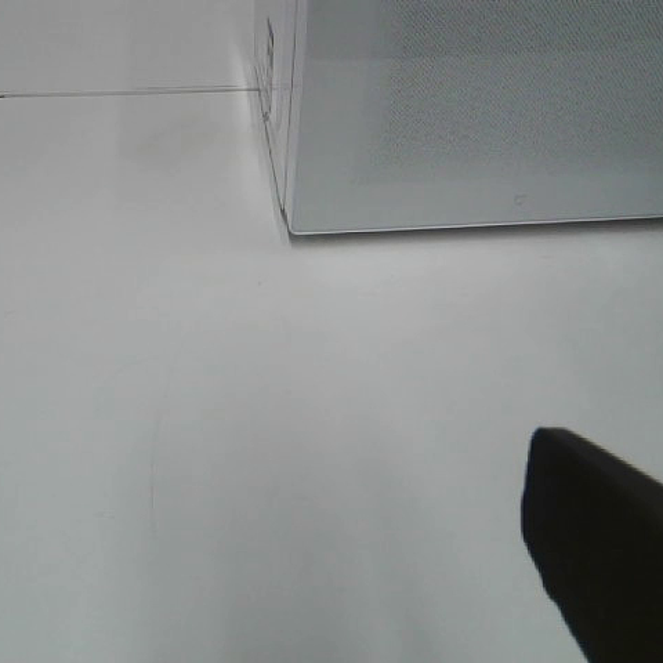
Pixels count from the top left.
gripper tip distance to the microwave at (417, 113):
15.7in
